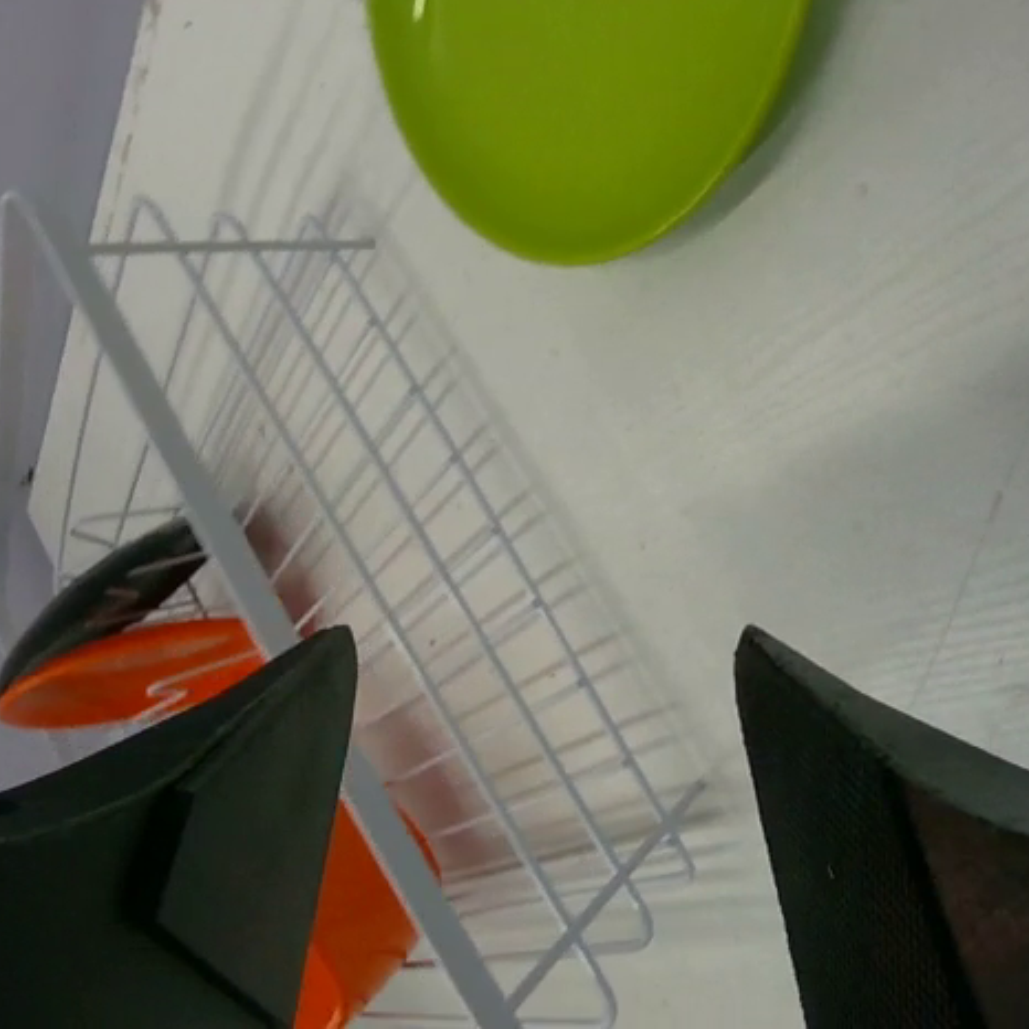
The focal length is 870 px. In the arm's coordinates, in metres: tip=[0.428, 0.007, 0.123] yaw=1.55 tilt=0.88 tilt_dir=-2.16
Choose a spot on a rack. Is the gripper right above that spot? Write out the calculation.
Rack: at (272, 378)
Spot straight below the gripper: (857, 452)
Error right in the image ≈ -0.296 m
Error up in the image ≈ -0.042 m (measured in the arm's xy plane; from this camera angle, the point appears above the landing spot)
Image right, in the arm's axes = (cos(yaw), sin(yaw)) = (cos(1.55), sin(1.55)) = (0.021, 1.000)
Image up, in the arm's axes = (-sin(yaw), cos(yaw)) = (-1.000, 0.021)
Move = error right × image right + error up × image up = -0.296 × (0.021, 1.000) + (-0.042) × (-1.000, 0.021) = (0.036, -0.297) m
Target = tip + move = (0.428, 0.007) + (0.036, -0.297) = (0.464, -0.290) m
Distance to move = √(0.036² + (-0.297)²) = 0.299 m
Lined up (within 0.02 m)? 0.299 ≥ 0.02, so no
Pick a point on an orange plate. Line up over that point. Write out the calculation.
Orange plate: at (179, 663)
Spot straight below the gripper: (857, 452)
Error right in the image ≈ -0.285 m
Error up in the image ≈ -0.168 m
Image right, in the arm's axes = (cos(yaw), sin(yaw)) = (cos(1.55), sin(1.55)) = (0.021, 1.000)
Image up, in the arm's axes = (-sin(yaw), cos(yaw)) = (-1.000, 0.021)
Move = error right × image right + error up × image up = -0.285 × (0.021, 1.000) + (-0.168) × (-1.000, 0.021) = (0.162, -0.289) m
Target = tip + move = (0.428, 0.007) + (0.162, -0.289) = (0.590, -0.282) m
Distance to move = √(0.162² + (-0.289)²) = 0.331 m
Already lined up (within 0.02 m)? 0.331 ≥ 0.02, so no
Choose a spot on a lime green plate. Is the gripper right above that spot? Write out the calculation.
Lime green plate: at (577, 102)
Spot straight below the gripper: (857, 452)
Error right in the image ≈ -0.090 m
Error up in the image ≈ 0.080 m
Image right, in the arm's axes = (cos(yaw), sin(yaw)) = (cos(1.55), sin(1.55)) = (0.021, 1.000)
Image up, in the arm's axes = (-sin(yaw), cos(yaw)) = (-1.000, 0.021)
Move = error right × image right + error up × image up = -0.090 × (0.021, 1.000) + 0.080 × (-1.000, 0.021) = (-0.082, -0.088) m
Target = tip + move = (0.428, 0.007) + (-0.082, -0.088) = (0.346, -0.081) m
Distance to move = √((-0.082)² + (-0.088)²) = 0.120 m
Lined up (within 0.02 m)? 0.120 ≥ 0.02, so no
